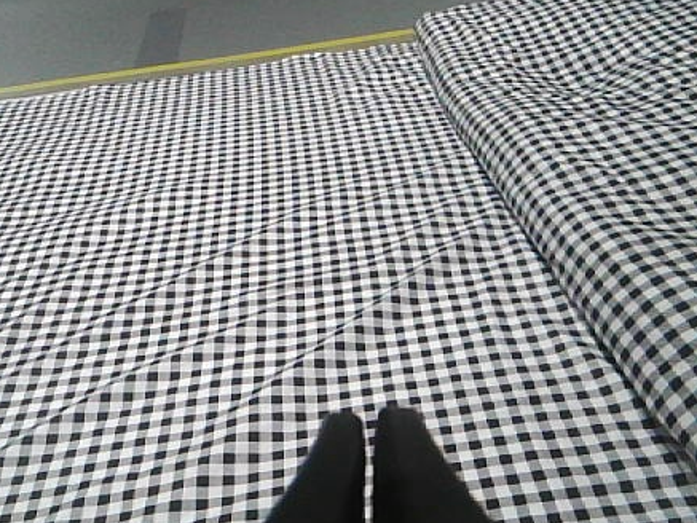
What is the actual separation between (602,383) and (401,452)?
0.63 m

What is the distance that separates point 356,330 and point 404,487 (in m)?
0.69

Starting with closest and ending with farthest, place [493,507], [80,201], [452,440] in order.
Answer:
1. [493,507]
2. [452,440]
3. [80,201]

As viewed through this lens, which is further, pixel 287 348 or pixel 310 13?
pixel 310 13

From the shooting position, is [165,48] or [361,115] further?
[165,48]

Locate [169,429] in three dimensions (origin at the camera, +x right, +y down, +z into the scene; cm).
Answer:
(-15.7, 14.9, 70.1)

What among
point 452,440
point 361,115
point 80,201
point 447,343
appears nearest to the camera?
point 452,440

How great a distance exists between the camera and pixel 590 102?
992 millimetres

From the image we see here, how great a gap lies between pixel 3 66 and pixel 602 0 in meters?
2.55

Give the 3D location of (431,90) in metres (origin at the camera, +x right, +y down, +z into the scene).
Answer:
(0.131, -0.271, 1.247)

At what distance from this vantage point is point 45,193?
112.2cm

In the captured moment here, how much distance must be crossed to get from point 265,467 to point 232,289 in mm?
263

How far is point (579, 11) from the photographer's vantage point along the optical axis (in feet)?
4.00

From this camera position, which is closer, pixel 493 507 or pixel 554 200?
pixel 493 507

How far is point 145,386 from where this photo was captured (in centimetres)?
75.2

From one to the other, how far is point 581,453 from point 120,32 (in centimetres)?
303.4

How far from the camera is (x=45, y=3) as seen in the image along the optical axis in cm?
372.9

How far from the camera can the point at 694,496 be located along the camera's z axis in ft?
1.91

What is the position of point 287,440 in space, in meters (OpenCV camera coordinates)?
(-0.052, 0.154, 0.675)

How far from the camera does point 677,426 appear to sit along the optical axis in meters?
0.59

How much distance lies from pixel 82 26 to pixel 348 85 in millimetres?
2444

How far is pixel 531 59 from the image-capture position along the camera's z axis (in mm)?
1145

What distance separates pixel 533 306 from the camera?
781mm
